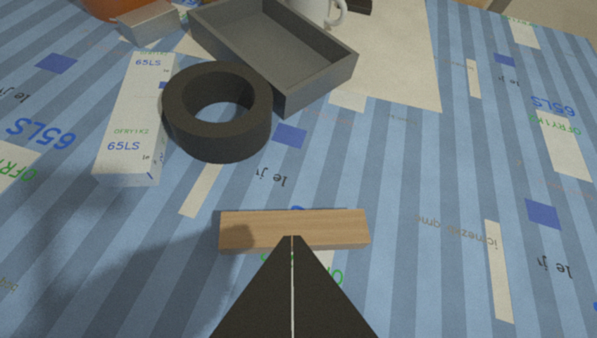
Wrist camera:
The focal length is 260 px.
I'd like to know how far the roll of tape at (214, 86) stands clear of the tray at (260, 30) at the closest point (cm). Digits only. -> 0.4
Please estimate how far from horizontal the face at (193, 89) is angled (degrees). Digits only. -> 90
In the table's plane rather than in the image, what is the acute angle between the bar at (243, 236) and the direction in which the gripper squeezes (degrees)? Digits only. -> 3
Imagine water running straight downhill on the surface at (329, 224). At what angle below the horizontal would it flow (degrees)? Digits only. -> 0
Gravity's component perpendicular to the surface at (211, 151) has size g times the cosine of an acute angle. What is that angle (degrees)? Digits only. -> 90
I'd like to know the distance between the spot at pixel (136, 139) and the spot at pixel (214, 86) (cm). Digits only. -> 10.6
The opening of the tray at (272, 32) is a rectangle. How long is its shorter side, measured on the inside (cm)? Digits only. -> 12.2
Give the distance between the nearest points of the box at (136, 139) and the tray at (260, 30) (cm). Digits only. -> 5.1
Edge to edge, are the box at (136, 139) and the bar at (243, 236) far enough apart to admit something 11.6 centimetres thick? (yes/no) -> No
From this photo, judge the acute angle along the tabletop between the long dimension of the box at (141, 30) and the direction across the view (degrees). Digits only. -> 54
